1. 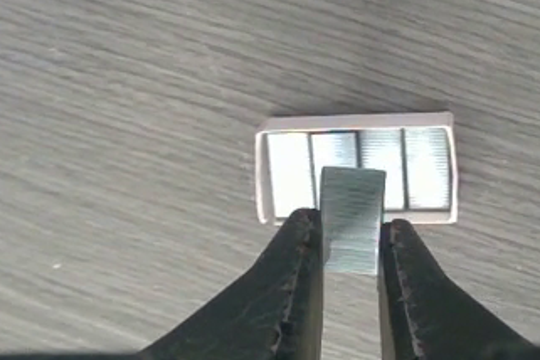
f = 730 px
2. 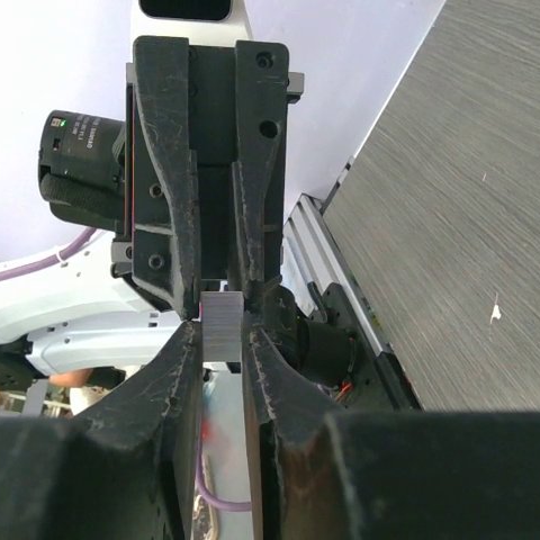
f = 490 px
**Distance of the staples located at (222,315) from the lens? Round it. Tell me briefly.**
From the lens, the staples located at (222,315) is about 6 in away.

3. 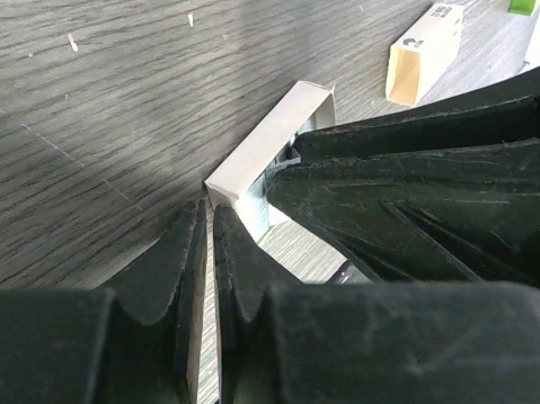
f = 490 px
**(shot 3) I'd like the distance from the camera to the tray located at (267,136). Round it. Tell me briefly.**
The range from the camera to the tray located at (267,136) is 6 in.

